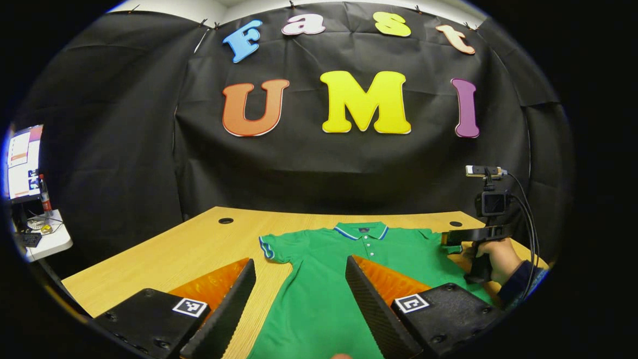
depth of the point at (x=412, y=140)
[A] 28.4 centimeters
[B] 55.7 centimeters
[B] 55.7 centimeters
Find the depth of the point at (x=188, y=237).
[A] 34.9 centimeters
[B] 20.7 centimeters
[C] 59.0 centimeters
[A] 34.9 centimeters
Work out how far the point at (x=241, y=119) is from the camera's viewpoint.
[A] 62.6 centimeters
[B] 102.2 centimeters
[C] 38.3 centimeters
[A] 62.6 centimeters
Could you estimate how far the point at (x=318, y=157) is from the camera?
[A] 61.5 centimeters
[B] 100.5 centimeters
[A] 61.5 centimeters
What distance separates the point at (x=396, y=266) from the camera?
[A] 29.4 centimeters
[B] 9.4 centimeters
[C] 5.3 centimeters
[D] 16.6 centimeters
[A] 29.4 centimeters
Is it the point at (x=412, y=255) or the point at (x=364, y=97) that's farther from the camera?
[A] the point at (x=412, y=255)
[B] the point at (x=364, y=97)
[B] the point at (x=364, y=97)
